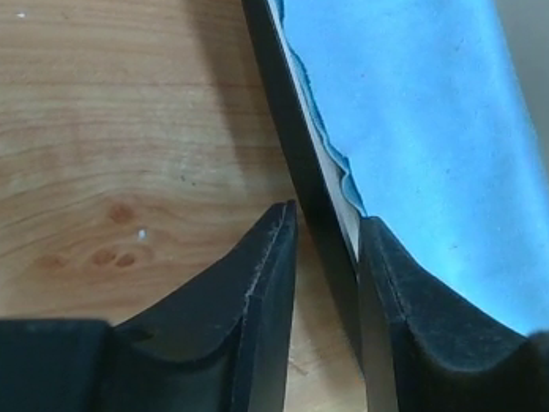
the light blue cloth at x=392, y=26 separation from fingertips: 0.054 metres
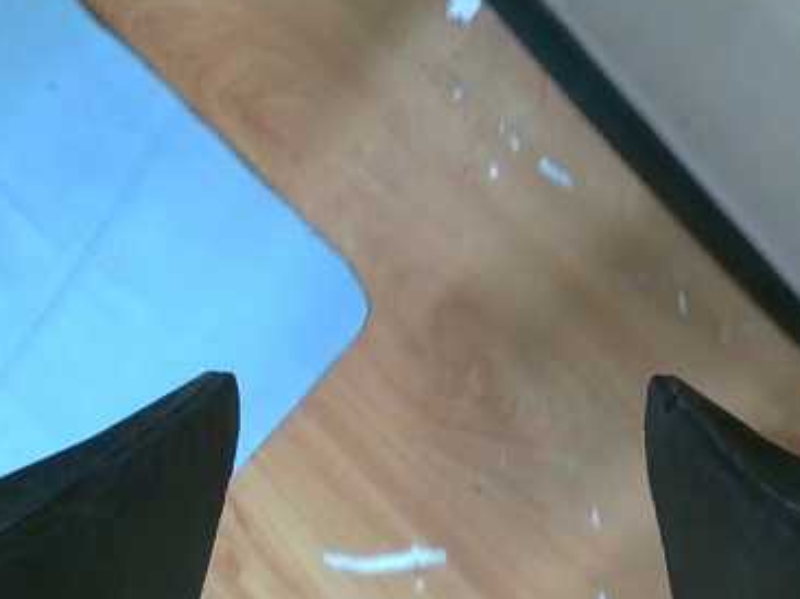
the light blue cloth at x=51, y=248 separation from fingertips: 0.131 metres
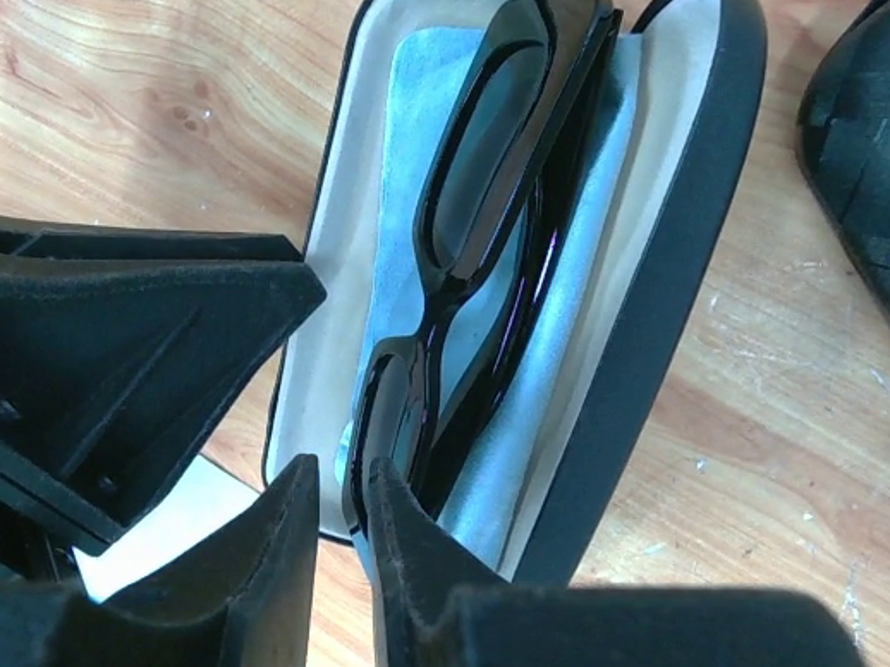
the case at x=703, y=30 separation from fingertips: 0.106 metres
